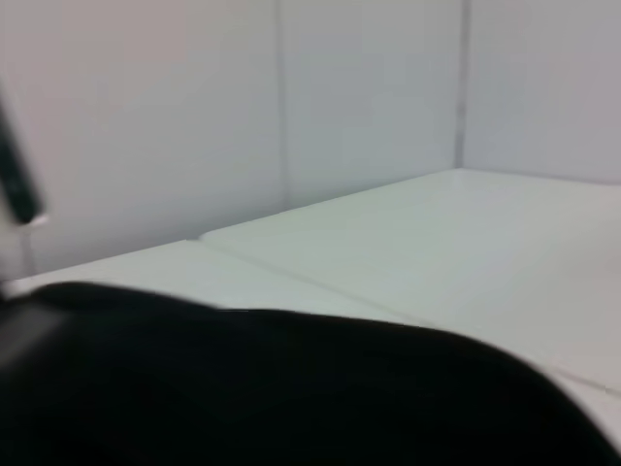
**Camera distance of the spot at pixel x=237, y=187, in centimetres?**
87.7cm

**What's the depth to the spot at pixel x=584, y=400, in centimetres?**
38.2cm

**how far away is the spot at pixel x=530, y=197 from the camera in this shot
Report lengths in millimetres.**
915mm

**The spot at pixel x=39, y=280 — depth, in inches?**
26.3in

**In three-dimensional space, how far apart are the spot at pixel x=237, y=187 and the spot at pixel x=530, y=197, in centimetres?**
45.1cm

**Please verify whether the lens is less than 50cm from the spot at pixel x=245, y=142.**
no

